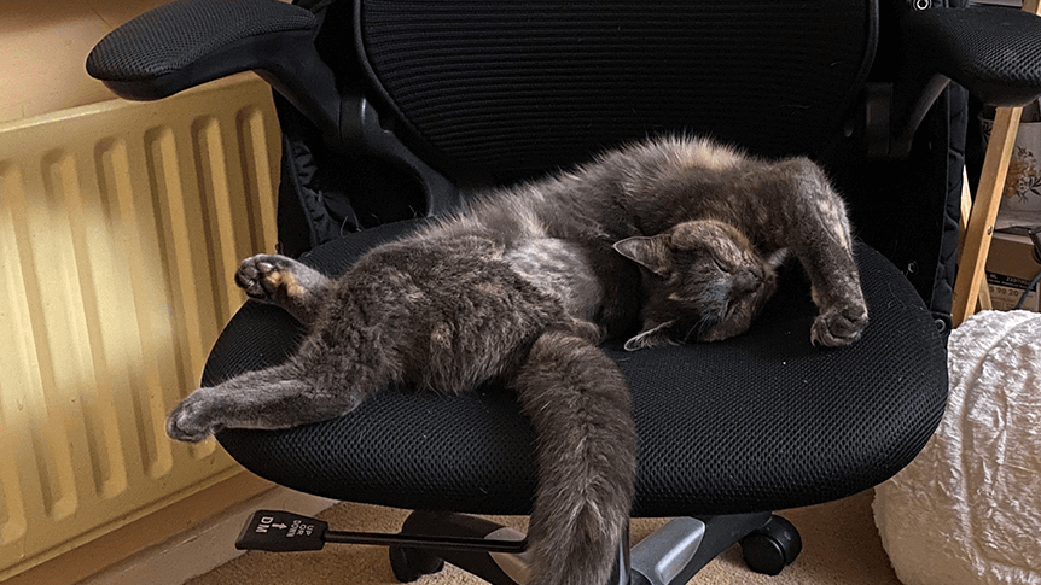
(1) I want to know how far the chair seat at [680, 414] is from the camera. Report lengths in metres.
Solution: 1.088 metres
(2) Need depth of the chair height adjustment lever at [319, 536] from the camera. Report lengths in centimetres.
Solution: 128.5 centimetres
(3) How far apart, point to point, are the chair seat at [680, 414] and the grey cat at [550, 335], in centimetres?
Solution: 12.5 centimetres
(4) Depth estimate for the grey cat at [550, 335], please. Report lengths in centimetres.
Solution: 116.6 centimetres
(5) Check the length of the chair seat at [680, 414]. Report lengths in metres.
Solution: 0.459 metres
